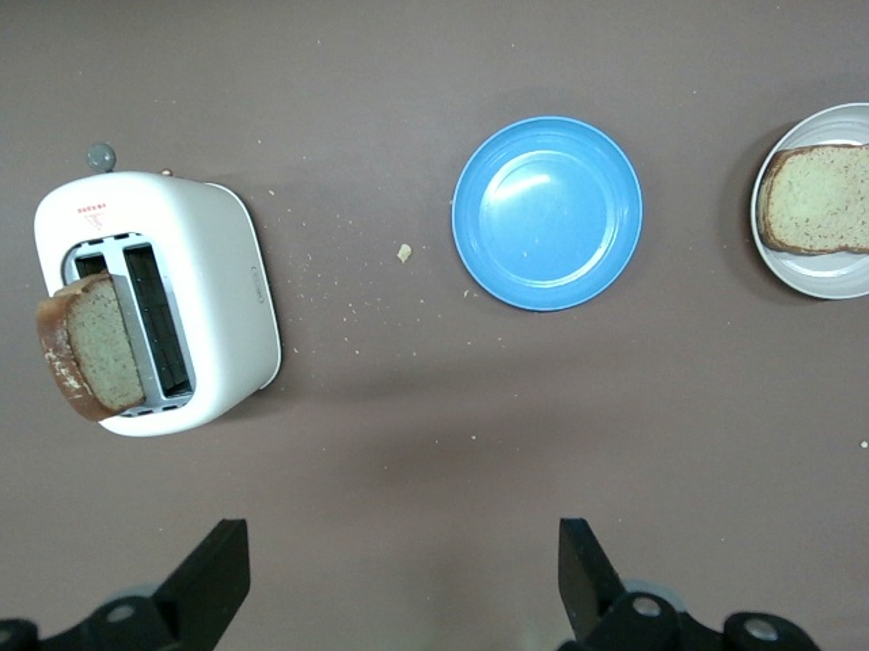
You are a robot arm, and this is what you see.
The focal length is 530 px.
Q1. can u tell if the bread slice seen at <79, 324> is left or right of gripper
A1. Hmm, left.

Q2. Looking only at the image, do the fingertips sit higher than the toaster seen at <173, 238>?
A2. No.

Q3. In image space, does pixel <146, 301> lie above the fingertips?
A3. Yes.

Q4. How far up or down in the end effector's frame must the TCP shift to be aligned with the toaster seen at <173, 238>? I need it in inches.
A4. Move the gripper 4.5 in up.

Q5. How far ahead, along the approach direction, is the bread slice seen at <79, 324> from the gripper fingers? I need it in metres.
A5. 0.221 m more.

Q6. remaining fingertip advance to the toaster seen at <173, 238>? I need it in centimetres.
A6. 26.9 cm forward.

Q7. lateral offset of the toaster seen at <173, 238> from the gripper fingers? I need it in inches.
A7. Around 8.1 in left.

